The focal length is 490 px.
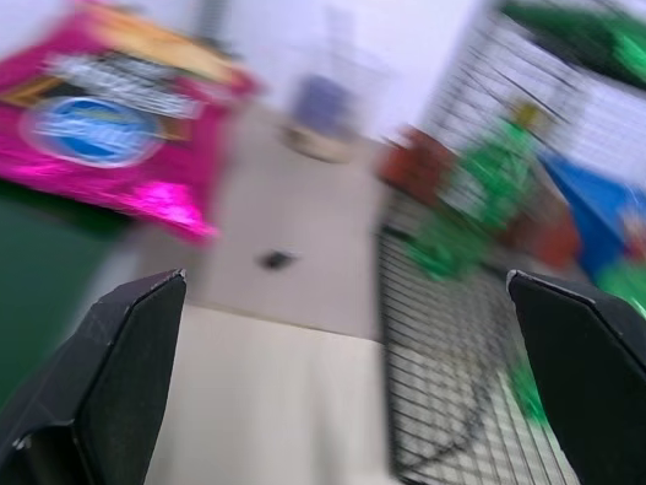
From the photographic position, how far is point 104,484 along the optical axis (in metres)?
0.062

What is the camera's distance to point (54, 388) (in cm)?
6.0

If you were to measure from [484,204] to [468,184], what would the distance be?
20 mm

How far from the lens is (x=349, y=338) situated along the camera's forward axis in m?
0.344

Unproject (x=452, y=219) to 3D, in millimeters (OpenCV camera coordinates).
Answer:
(106, -19, 401)

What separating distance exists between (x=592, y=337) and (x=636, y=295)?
219 mm

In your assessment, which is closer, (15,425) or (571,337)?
(15,425)

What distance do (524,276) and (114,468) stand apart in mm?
86

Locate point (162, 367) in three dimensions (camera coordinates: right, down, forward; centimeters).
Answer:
(-2.9, 2.3, 8.6)

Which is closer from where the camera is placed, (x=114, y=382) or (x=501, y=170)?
(x=114, y=382)

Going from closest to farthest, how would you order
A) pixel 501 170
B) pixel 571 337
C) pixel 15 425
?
pixel 15 425 → pixel 571 337 → pixel 501 170

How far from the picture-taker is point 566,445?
0.270 feet

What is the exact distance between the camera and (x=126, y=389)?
0.227ft

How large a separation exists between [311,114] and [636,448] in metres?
0.527

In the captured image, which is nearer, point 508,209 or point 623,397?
point 623,397

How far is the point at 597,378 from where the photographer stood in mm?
75

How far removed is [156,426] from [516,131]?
0.352 m

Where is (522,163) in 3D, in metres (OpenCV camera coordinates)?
(0.147, -0.058, 0.363)

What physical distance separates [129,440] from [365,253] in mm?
386

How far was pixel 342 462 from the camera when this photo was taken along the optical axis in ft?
0.853

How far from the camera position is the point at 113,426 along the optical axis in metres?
0.065

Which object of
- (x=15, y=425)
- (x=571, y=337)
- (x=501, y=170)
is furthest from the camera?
(x=501, y=170)

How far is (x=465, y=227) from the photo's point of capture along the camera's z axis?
15.59 inches
